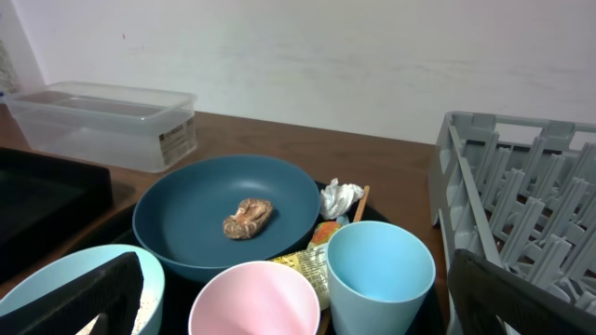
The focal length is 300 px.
Input: If the photo were rotated 180 degrees, which side would the bowl located at (184, 206) end up on, left or right?
Output: Right
Input: To tow the bowl located at (184, 206) toward the nearer side edge of the picture, do you pull it left?
Output: Yes
